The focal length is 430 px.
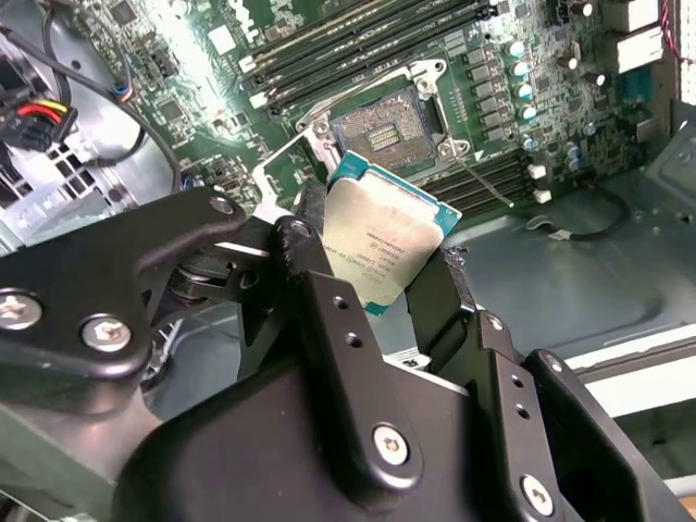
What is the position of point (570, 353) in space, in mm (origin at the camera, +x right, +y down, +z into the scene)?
(109, 46, 208)

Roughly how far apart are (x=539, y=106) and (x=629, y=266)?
0.380ft

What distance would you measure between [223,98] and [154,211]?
0.215 m

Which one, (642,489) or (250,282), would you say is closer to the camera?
(642,489)

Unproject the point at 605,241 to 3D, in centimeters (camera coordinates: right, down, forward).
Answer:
(15.9, -1.0, 26.2)

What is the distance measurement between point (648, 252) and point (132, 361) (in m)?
0.270

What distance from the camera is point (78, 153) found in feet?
0.998

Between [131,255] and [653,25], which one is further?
[653,25]

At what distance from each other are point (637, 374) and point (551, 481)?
0.164 m

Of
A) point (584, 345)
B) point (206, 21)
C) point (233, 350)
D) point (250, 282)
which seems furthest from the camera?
point (233, 350)

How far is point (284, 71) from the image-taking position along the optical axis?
264 millimetres

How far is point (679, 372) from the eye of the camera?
19.6 cm

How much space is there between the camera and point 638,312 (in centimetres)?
21.3

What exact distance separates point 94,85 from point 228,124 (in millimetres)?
82

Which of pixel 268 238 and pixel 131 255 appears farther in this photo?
pixel 268 238

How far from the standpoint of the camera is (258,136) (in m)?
0.291

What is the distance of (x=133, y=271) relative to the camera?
0.072 metres

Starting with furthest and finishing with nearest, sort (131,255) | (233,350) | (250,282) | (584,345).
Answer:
1. (233,350)
2. (584,345)
3. (250,282)
4. (131,255)

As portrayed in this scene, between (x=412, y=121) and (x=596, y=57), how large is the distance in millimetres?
117

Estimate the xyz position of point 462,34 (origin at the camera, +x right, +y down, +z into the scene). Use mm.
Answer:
(70, -135, 256)

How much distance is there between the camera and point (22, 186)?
0.254 m

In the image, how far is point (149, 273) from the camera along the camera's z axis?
7.9 centimetres

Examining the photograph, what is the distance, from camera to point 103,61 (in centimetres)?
26.6
